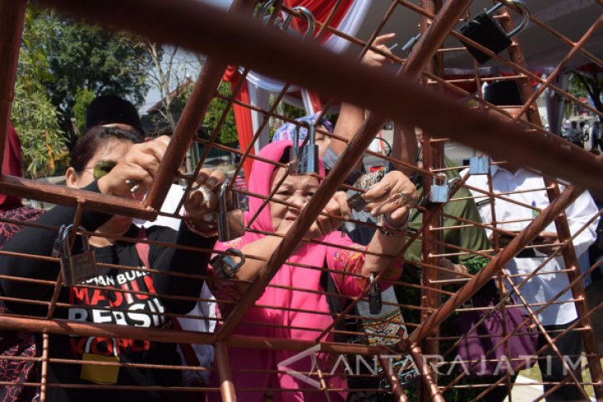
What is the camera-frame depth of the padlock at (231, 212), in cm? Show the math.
Edge pixels: (229, 178), (226, 241)
Actual size across the line of sight: about 11.5 cm
Size in the image = sqrt((229 - 226)^2 + (241 - 178)^2) = 63 px
Focal length: about 640 px
Distance = focal length * actual size / size in the image = 640 * 11.5 / 63 = 116.8 cm
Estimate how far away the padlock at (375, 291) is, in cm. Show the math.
Edge pixels: (371, 273), (377, 314)
Actual size across the line of sight: about 9.9 cm
Size in the image = sqrt((377 - 371)^2 + (314 - 273)^2) = 41 px
Distance = focal length * actual size / size in the image = 640 * 9.9 / 41 = 154.5 cm
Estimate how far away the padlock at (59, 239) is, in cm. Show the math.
Edge pixels: (65, 224), (54, 257)
Actual size across the line of sight: about 6.1 cm
Size in the image = sqrt((65 - 54)^2 + (257 - 224)^2) = 35 px
Distance = focal length * actual size / size in the image = 640 * 6.1 / 35 = 111.5 cm
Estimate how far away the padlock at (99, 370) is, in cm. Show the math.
Edge pixels: (95, 338), (95, 383)
Actual size across the line of sight: about 11.0 cm
Size in the image = 383 - 338 = 45 px
Distance = focal length * actual size / size in the image = 640 * 11.0 / 45 = 156.4 cm
